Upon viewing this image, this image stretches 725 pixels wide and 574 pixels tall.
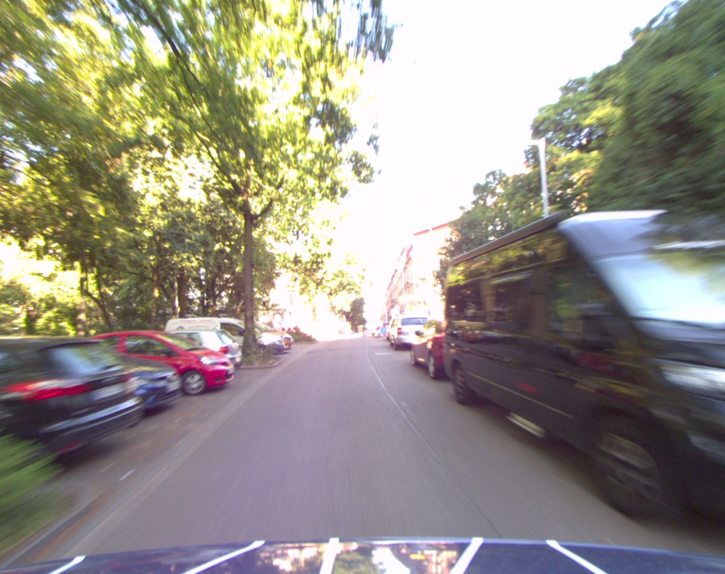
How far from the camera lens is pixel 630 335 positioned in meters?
3.19

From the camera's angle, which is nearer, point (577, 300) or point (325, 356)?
point (577, 300)

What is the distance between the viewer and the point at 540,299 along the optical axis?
14.2 ft

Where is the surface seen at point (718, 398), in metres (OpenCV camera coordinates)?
(2.13, 0.68, 2.65)

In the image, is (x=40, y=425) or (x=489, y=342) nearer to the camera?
(x=40, y=425)

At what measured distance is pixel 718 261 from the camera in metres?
3.71

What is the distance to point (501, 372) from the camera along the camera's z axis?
5309mm

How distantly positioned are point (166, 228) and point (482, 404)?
21.4 meters

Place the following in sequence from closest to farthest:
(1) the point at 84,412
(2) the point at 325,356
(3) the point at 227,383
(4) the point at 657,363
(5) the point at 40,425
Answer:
(4) the point at 657,363
(5) the point at 40,425
(1) the point at 84,412
(3) the point at 227,383
(2) the point at 325,356

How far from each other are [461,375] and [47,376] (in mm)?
5637

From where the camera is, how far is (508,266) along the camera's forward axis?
17.7ft

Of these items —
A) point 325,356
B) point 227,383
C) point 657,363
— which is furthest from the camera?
point 325,356

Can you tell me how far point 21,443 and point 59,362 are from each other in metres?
0.90

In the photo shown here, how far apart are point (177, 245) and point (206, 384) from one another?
1657cm

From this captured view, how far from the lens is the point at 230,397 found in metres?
9.24

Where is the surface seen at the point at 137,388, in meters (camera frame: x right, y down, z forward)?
(-3.69, 1.66, 6.58)

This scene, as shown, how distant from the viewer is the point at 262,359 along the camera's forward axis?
47.9 feet

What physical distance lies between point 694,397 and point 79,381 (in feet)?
17.6

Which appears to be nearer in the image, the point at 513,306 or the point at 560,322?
the point at 560,322

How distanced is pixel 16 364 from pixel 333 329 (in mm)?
36697

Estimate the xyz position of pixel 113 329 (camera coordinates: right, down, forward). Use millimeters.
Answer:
(-14329, 2425, 23276)

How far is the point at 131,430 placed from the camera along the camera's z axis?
191 inches

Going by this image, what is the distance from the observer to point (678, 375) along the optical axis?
278cm
